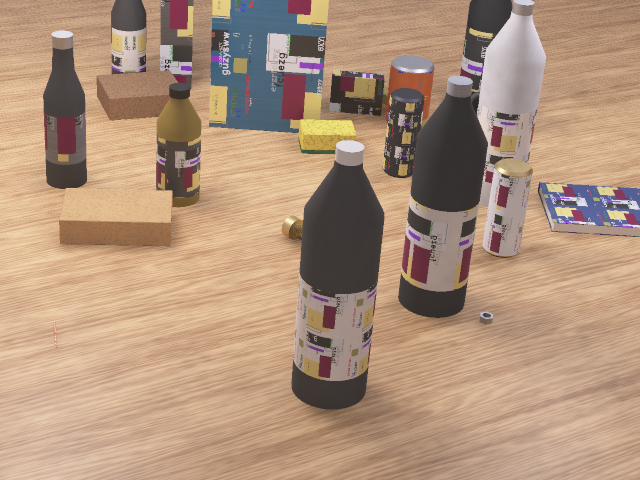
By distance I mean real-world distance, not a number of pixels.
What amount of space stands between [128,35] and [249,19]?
0.255m

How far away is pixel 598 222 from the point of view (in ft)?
6.102

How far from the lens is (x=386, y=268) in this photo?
5.671 feet

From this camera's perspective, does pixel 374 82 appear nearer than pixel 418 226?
No

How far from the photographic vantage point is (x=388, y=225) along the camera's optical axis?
1839mm

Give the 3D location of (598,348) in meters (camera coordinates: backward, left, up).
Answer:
(-1.589, -0.352, -0.137)

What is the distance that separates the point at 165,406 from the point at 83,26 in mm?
1255

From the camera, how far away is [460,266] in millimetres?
1599

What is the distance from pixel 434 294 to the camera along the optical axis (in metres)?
1.609

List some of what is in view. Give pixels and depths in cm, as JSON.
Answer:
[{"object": "bottle", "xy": [337, 285], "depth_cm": 135.7}]

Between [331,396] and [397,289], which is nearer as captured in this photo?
[331,396]

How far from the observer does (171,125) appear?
1783mm

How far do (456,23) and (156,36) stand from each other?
64.1cm

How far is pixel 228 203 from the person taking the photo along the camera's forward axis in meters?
1.864

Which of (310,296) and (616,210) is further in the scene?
(616,210)

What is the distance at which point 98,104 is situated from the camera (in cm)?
215.0

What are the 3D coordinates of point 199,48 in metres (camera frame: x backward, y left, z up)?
(-2.418, 0.232, 0.368)

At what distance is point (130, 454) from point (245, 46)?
0.879 metres
